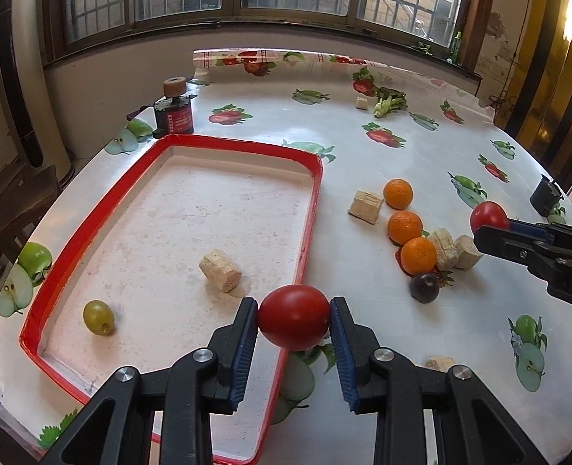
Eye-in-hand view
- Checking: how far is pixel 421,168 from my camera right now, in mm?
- 362 millimetres
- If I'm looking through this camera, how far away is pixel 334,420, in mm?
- 144 millimetres
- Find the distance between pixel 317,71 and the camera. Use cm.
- 55.6 centimetres
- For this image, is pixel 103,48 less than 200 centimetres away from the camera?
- yes
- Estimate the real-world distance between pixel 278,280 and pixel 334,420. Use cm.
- 11.9 centimetres
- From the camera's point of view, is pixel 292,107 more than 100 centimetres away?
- no
